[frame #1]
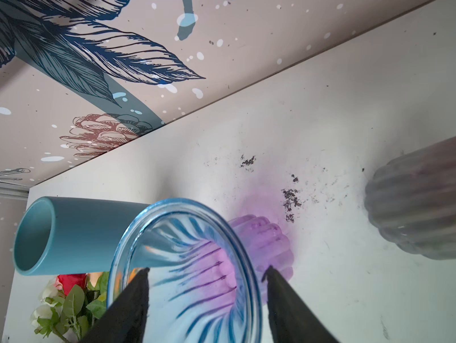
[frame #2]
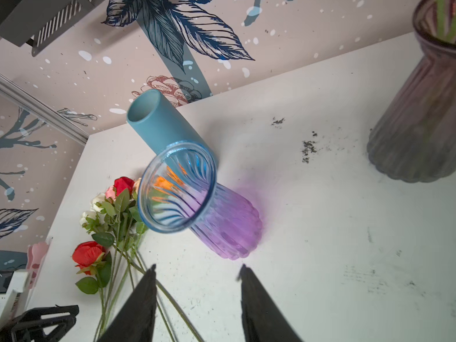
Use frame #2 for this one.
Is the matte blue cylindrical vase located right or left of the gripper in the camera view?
left
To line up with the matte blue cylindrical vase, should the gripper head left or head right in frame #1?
left
